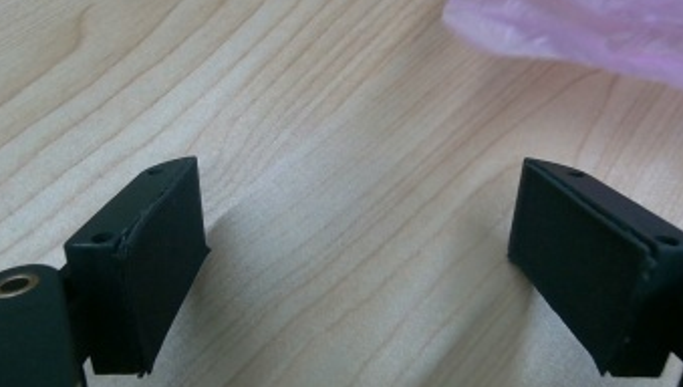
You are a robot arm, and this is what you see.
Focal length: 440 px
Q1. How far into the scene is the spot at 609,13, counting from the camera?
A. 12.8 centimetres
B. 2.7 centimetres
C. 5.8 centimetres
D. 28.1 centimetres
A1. A. 12.8 centimetres

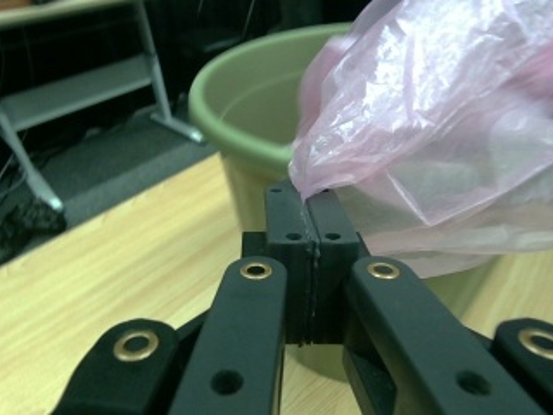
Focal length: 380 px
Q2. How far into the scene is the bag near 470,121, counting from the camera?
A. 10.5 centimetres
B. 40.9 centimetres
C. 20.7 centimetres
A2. A. 10.5 centimetres

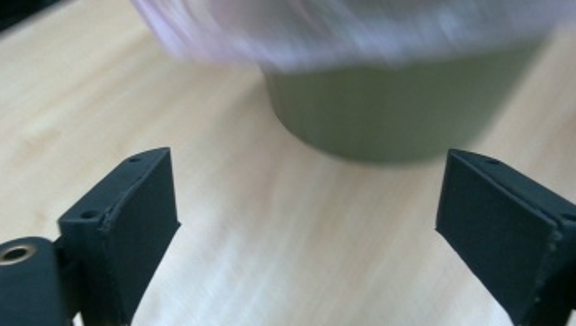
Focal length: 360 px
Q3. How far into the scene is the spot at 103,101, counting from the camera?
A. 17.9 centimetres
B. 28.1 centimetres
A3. B. 28.1 centimetres

